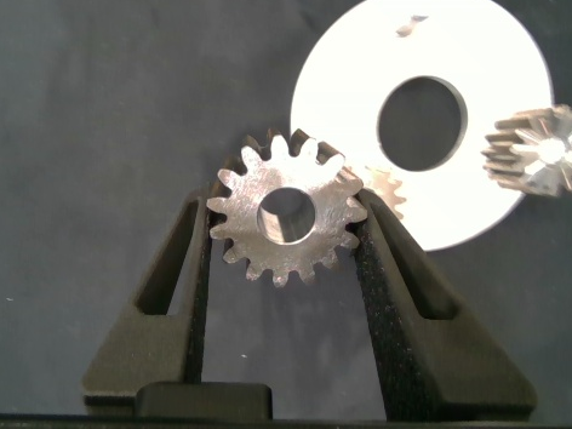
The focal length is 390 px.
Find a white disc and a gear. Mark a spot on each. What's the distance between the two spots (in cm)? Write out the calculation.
White disc: pixel (469, 47), depth ~ 20.0 cm
Gear: pixel (286, 240), depth ~ 10.9 cm
Gap across the image ~ 13.8 cm
Depth gap = 20.0 - 10.9 = 9.1 cm
Total distance = sqrt(gap across the image**2 + depth gap**2) = sqrt(13.8**2 + 9.1**2) = 16.5 cm
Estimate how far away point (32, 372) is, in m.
0.234
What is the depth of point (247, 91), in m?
0.210
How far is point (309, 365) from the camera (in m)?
0.237
